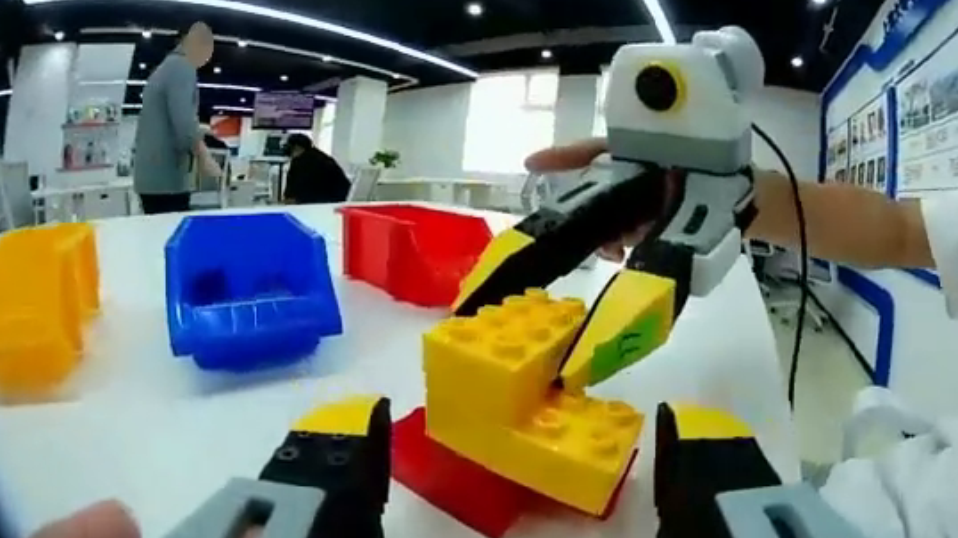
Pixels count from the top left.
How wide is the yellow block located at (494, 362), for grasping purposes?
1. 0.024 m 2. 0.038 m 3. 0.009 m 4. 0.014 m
2. 0.038 m
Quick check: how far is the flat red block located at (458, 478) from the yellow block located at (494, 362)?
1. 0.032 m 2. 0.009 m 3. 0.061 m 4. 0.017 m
3. 0.061 m
